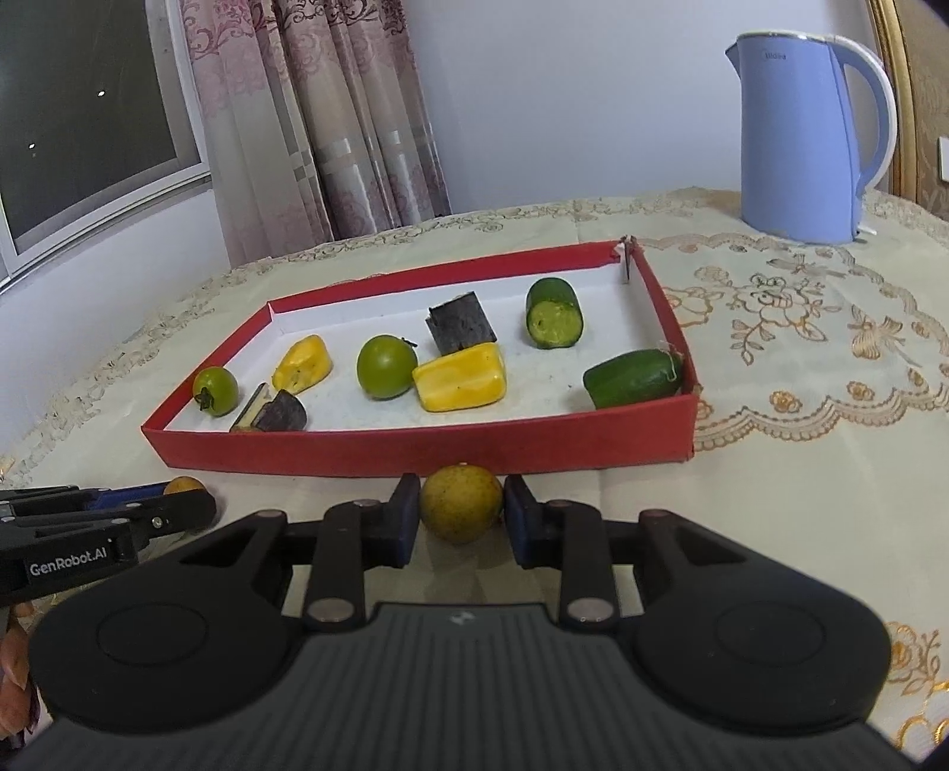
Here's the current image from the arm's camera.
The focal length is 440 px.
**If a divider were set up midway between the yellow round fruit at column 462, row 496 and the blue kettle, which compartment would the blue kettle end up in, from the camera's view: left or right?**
Right.

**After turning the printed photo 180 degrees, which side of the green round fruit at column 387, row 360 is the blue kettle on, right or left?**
Left.

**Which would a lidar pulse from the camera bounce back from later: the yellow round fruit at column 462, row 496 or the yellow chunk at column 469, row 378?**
The yellow chunk.

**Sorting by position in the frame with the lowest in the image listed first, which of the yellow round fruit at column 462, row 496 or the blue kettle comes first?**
The yellow round fruit.

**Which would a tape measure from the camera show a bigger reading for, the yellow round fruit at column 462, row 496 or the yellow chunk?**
The yellow chunk.

